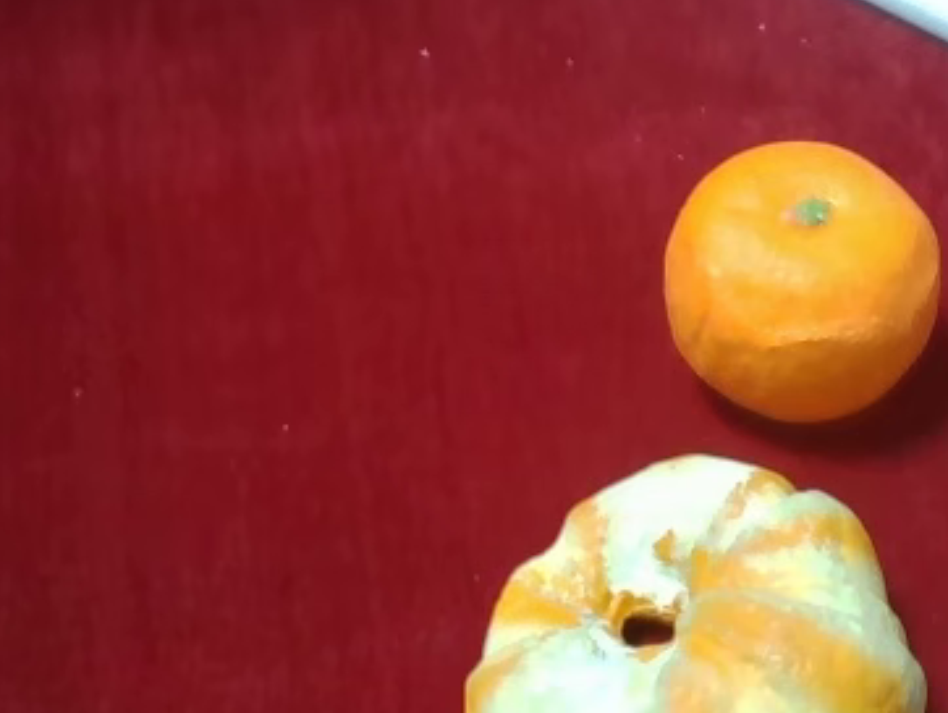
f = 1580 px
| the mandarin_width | 7.1 centimetres |
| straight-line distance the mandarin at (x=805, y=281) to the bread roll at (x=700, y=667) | 10.7 centimetres |
